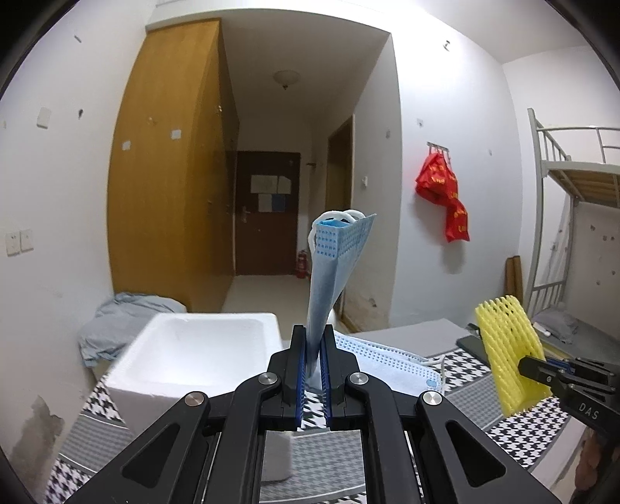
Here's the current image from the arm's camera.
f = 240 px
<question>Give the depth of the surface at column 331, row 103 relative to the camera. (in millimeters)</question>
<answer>2539 mm</answer>
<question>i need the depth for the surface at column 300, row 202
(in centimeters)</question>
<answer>384.0 cm</answer>
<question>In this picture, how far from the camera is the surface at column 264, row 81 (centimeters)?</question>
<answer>204.4 cm</answer>
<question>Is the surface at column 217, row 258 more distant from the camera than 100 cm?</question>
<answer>yes</answer>
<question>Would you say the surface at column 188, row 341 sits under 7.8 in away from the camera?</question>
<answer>no</answer>
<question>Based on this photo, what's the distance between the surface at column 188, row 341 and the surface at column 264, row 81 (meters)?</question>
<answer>2.855 m</answer>
